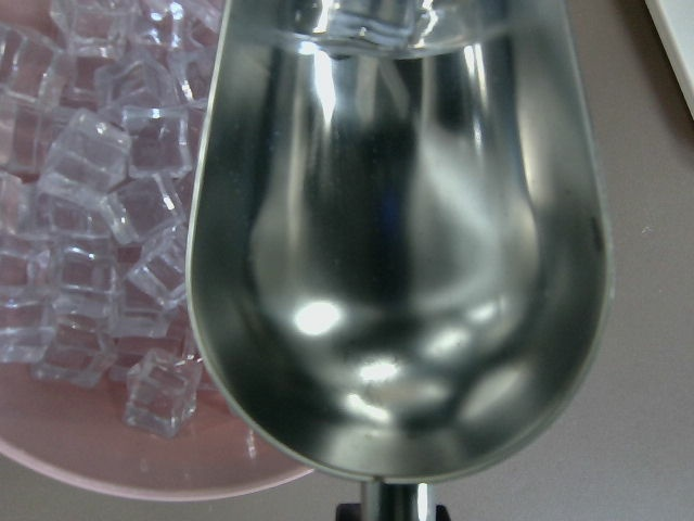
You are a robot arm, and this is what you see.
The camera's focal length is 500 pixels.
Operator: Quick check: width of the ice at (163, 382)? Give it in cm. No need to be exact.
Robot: approx. 3 cm
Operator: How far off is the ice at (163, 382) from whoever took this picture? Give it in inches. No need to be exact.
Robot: approx. 8 in
